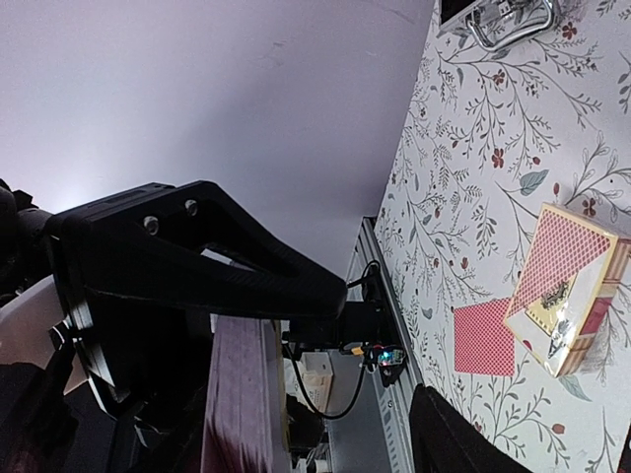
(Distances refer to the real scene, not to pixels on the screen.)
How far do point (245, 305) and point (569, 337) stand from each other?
0.583ft

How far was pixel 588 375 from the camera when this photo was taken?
144 mm

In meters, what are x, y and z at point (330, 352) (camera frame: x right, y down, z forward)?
(0.034, 0.301, 0.824)

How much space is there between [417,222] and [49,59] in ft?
2.115

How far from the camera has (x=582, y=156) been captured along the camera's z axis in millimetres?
165

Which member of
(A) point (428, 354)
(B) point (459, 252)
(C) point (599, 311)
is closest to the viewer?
(C) point (599, 311)

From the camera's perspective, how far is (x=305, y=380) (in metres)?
0.777

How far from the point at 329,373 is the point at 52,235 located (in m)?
0.768

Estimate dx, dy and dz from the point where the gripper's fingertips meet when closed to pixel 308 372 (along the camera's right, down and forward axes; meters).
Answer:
(-0.024, 0.291, 0.693)

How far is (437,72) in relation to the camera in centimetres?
36.8

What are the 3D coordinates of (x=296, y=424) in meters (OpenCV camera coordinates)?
(-0.009, 0.078, 0.124)

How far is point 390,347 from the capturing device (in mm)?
426

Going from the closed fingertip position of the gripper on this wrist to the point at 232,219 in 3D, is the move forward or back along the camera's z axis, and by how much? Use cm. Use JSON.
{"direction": "forward", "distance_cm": 2.7}

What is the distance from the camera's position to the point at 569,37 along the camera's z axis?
0.532 feet

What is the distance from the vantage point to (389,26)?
17.33 inches

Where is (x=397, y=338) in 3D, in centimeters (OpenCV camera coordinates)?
(10.9, 14.0, 43.1)

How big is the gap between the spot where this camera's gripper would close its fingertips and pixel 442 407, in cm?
3.7

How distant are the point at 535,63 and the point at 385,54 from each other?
31.2 centimetres

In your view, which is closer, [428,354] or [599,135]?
[599,135]

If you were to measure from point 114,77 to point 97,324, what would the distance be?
0.513 m

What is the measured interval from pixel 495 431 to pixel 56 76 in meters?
0.757

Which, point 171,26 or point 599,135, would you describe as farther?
point 171,26

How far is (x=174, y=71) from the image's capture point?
1.480 ft

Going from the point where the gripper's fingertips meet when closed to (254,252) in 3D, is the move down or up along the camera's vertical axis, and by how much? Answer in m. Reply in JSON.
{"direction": "up", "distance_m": 0.046}

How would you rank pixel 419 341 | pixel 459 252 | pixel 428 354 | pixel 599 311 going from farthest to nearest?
pixel 419 341, pixel 428 354, pixel 459 252, pixel 599 311

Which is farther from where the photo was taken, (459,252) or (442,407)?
(459,252)

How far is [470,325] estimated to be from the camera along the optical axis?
0.917ft
